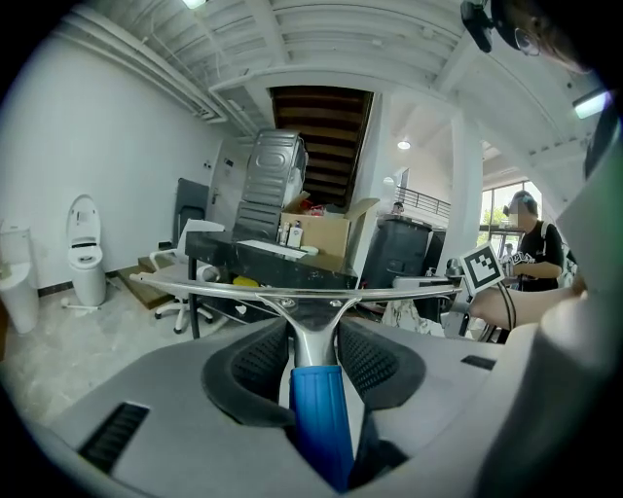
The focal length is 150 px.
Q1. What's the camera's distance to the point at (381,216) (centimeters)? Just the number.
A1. 153.0

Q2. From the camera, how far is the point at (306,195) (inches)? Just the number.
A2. 52.0

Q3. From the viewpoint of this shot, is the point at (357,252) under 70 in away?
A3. Yes.

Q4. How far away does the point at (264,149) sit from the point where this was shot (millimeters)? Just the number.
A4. 1376

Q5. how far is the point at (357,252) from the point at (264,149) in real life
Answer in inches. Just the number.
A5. 57.5

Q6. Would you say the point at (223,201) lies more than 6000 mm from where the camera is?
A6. No.

